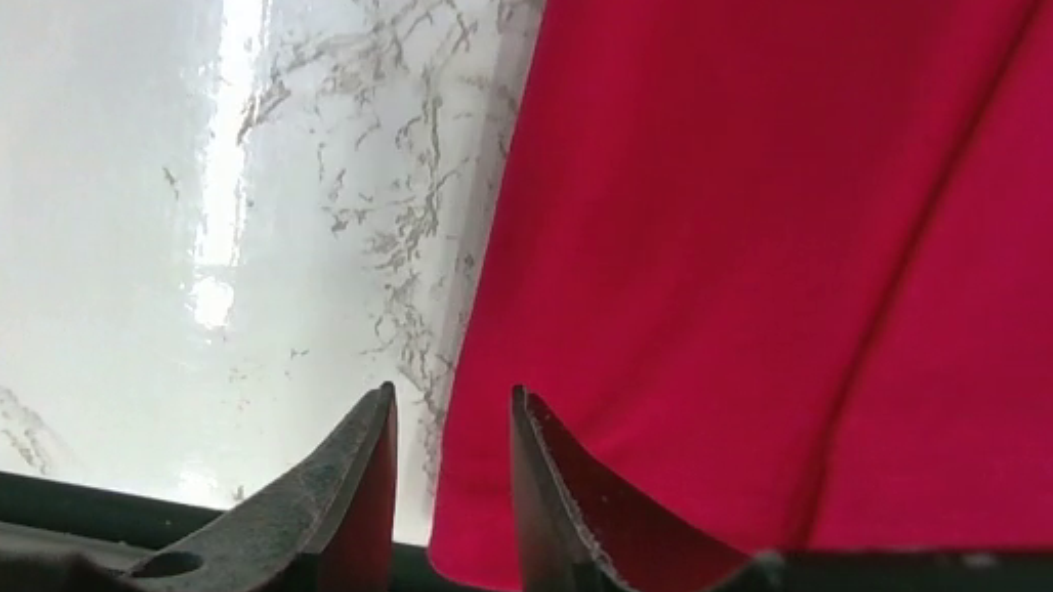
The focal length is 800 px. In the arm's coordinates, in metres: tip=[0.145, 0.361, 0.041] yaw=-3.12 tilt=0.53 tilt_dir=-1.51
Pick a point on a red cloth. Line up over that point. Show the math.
Red cloth: at (804, 259)
Going straight down, the gripper lands at: (454, 352)
Error right in the picture ≈ 0.073 m
Error up in the picture ≈ 0.021 m
Picture right, in the arm's axes = (cos(yaw), sin(yaw)) = (cos(-3.12), sin(-3.12)) = (-1.000, -0.022)
Picture up, in the arm's axes = (-sin(yaw), cos(yaw)) = (0.022, -1.000)
Move = error right × picture right + error up × picture up = 0.073 × (-1.000, -0.022) + 0.021 × (0.022, -1.000) = (-0.073, -0.023) m
Target = tip + move = (0.145, 0.361) + (-0.073, -0.023) = (0.072, 0.338) m
Distance to move = √((-0.073)² + (-0.023)²) = 0.077 m
Lined up to begin with (within 0.02 m)? 0.077 ≥ 0.02, so no
